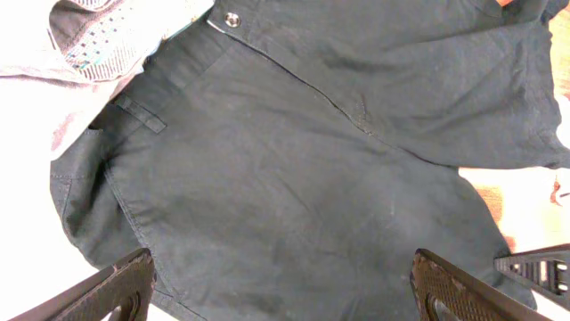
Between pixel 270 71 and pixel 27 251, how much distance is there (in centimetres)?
25.8

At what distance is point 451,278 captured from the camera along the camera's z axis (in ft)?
0.240

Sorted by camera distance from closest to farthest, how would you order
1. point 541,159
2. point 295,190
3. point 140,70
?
point 140,70 < point 295,190 < point 541,159

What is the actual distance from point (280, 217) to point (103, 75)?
189mm

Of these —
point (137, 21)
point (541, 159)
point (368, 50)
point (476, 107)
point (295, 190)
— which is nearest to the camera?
point (137, 21)

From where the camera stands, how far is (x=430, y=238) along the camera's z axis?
0.343m

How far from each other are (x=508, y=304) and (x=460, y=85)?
381 millimetres

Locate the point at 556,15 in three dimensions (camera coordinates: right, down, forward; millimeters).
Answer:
(411, -221, 436)

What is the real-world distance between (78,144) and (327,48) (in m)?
0.251

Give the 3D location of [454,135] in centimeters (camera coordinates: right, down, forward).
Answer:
(21.3, -3.2, 36.3)

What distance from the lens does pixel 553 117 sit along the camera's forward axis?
0.422 m

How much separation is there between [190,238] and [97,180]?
0.303ft

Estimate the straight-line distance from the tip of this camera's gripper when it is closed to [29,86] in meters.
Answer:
0.186

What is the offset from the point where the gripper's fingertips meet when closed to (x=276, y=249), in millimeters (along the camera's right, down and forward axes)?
(-8, 53, 192)

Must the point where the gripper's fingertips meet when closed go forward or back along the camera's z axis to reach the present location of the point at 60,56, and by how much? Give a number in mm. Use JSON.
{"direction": "forward", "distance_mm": 48}

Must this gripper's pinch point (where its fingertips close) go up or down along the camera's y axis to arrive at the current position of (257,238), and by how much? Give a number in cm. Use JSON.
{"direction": "down", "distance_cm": 4.1}

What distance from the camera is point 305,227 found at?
0.297 metres

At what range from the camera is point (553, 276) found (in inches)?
12.25

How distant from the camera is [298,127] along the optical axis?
0.987 feet

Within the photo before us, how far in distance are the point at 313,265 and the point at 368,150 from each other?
0.452 feet

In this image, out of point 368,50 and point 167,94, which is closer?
point 167,94

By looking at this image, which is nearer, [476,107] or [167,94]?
[167,94]

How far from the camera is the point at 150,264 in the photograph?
93mm

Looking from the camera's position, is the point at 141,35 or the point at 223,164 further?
the point at 223,164

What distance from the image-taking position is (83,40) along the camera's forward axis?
7.10 inches

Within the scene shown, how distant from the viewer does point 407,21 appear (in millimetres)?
351

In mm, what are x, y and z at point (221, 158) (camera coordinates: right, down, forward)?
(-61, -3, 275)
